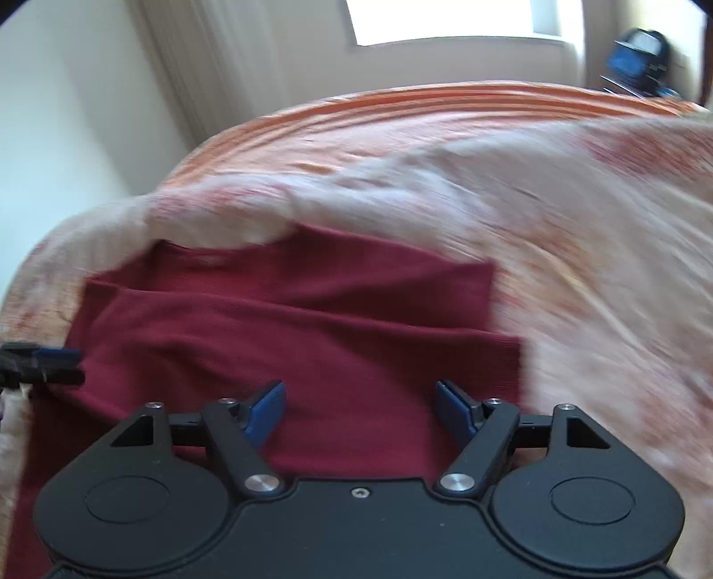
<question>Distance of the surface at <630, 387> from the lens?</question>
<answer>approx. 0.154 m</answer>
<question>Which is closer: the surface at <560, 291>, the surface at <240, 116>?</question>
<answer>the surface at <560, 291></answer>
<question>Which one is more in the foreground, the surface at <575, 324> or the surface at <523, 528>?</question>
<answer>the surface at <523, 528></answer>
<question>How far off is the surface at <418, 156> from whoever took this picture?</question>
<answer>approx. 0.375 m</answer>
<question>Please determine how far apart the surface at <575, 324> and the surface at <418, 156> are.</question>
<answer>approx. 0.274 m</answer>
